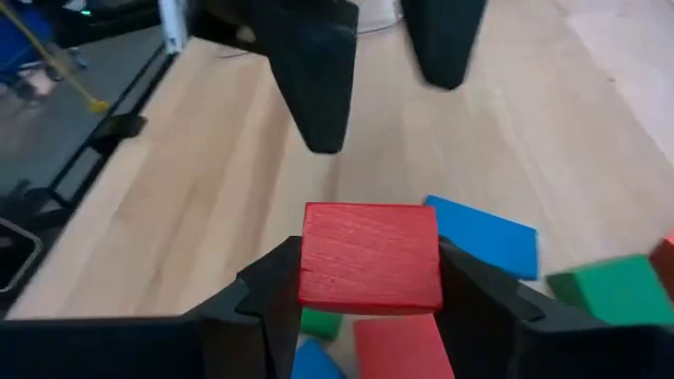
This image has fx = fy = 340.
1. how far the point at [531, 210] from the red block at [369, 258]
Report lengths in mm.
137 mm
2. is the point at [279, 50] behind the red block at [369, 258] depth-wise
Reply YES or NO.
YES
3. How far off is the point at [554, 206] from whoever took this picture? Report lengths in mm.
186 mm
4. From the point at [142, 58], how far is the point at [314, 59]? Report lengths in mm.
456 mm
5. How far is the point at [531, 210] from me, looking through this camera? Report lengths in mm.
188 mm
6. Which lies at the greater depth: the point at [142, 58] or the point at [98, 96]?
the point at [98, 96]
7. What is the distance between the point at [279, 50] and the point at [98, 96], measured point to point? Report lengths in mm.
2925 mm
